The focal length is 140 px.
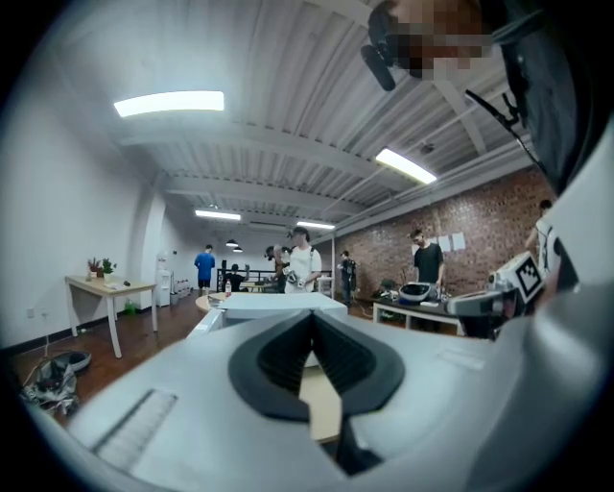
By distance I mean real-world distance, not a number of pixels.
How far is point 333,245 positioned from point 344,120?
438.4cm

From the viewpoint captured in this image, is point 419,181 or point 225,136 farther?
point 419,181

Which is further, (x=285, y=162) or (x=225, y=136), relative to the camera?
(x=285, y=162)

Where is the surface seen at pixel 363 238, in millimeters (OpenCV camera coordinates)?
(1686, -41, 4336)

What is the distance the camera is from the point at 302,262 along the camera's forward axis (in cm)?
174.5

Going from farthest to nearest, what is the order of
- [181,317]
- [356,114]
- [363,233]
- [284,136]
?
[363,233], [181,317], [284,136], [356,114]

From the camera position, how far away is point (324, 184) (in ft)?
10.214

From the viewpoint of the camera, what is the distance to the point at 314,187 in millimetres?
3278

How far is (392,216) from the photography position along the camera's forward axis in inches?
131.60

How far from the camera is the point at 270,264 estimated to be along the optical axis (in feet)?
18.204

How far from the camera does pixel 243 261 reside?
17.402 ft

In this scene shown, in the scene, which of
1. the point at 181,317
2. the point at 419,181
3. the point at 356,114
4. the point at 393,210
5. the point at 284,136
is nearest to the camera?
the point at 356,114

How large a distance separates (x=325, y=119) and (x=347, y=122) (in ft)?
0.962

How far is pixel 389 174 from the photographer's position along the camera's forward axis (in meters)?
2.475

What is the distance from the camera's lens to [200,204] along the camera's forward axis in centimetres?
373.9

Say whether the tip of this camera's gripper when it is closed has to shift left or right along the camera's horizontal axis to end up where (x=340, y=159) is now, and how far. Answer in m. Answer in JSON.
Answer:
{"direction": "right", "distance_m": 0.468}

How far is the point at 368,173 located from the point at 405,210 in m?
1.539

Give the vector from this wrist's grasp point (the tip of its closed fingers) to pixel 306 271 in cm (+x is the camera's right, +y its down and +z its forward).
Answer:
(-3.5, 32.4, 160.4)

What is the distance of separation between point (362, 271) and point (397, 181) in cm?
273.4

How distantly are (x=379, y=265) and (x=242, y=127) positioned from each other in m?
4.106

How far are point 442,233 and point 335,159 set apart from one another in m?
2.432

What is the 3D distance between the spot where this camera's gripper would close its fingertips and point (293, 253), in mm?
1768

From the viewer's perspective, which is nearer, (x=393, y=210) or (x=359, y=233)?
(x=393, y=210)

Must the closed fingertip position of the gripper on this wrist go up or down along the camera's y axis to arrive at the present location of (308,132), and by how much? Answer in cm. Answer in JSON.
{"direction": "up", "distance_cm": 155.9}

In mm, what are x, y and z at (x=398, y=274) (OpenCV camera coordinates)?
(2123, 811, 3062)

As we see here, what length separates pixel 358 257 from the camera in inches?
175.16

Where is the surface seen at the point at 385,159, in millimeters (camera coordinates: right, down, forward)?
(896, -941, 1461)
